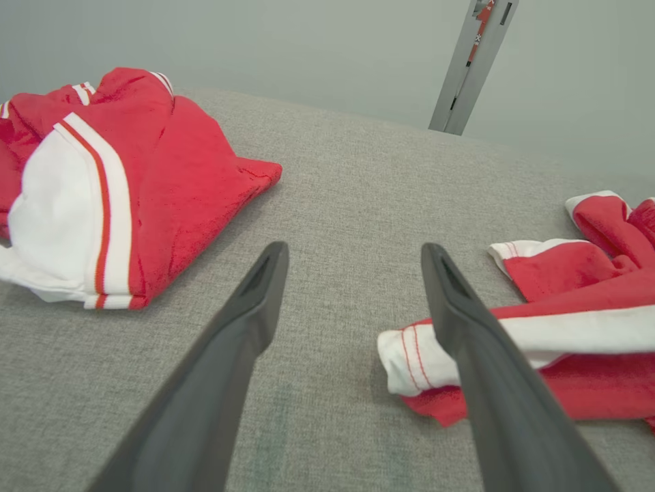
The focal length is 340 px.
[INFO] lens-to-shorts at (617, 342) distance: 126 mm
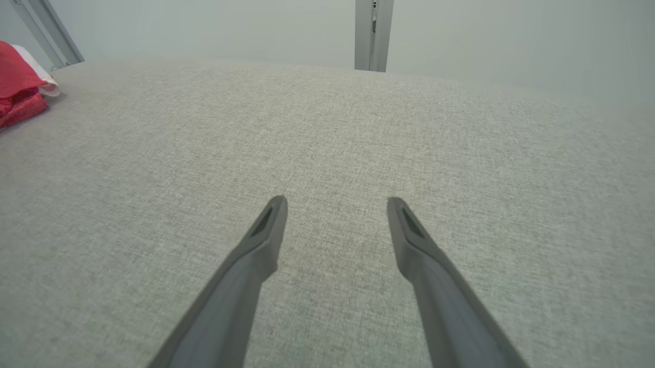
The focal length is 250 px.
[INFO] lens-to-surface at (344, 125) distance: 205 mm
